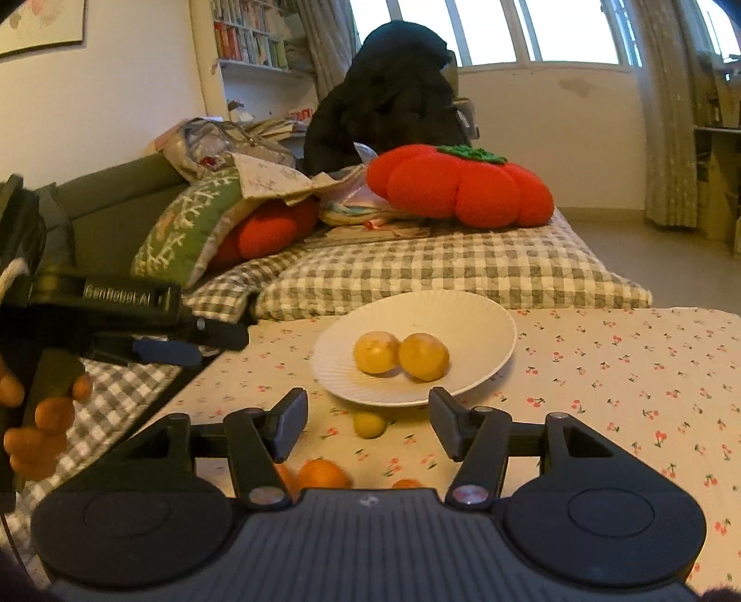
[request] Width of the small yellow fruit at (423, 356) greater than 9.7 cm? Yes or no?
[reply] no
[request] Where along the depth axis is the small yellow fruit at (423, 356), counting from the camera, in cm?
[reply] 31.6 cm
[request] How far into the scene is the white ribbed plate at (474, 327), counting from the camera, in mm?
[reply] 370 mm
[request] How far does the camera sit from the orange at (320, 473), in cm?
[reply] 23.3 cm
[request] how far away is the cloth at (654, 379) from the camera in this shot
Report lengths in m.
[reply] 0.257 m
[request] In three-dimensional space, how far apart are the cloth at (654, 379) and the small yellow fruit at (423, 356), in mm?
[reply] 251 mm
